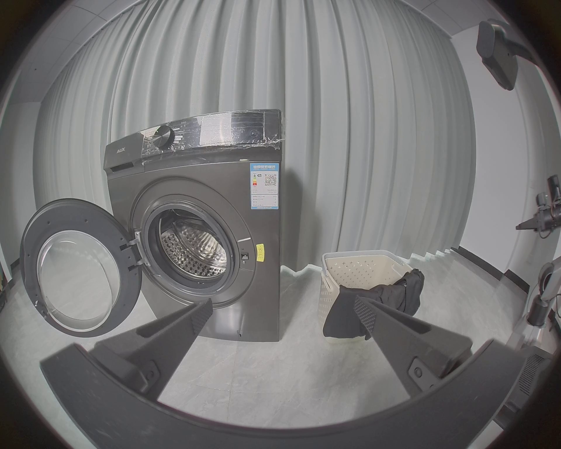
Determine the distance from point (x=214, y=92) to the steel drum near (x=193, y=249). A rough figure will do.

945 mm

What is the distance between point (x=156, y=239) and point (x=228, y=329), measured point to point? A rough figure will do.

458 mm

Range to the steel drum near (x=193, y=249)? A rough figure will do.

672 mm

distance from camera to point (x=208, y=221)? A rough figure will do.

387 mm

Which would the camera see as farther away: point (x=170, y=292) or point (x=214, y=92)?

point (x=214, y=92)

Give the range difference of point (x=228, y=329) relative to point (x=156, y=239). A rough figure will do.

71 mm

